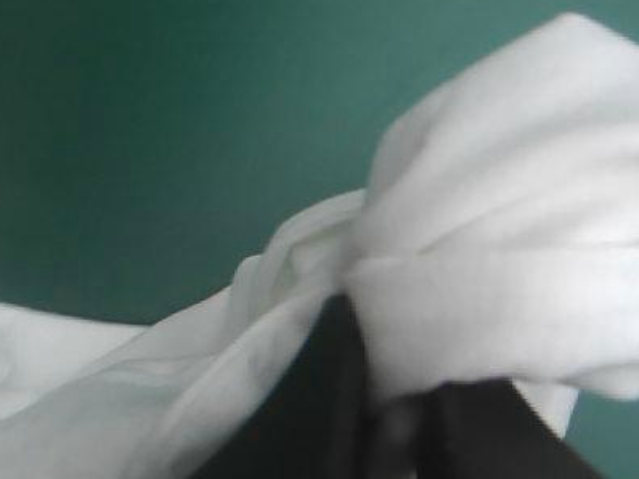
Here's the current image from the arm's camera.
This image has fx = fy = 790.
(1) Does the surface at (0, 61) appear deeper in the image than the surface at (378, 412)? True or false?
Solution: True
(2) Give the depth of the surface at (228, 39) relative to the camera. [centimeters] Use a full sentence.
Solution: The range from the camera to the surface at (228, 39) is 27.4 centimetres.
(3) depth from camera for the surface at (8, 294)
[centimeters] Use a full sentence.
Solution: Along the camera's viewing axis, the surface at (8, 294) is 27.4 centimetres out.
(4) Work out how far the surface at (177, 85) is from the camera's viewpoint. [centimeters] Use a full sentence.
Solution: The surface at (177, 85) sits 27.5 centimetres from the camera.
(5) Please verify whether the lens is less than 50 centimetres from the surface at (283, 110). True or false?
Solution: True
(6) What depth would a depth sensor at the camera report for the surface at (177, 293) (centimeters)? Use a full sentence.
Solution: The estimated depth of the surface at (177, 293) from the camera is 27.2 centimetres.
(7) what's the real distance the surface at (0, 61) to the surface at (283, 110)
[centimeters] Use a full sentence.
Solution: The segment joining the surface at (0, 61) and the surface at (283, 110) has a length of 9.7 centimetres.
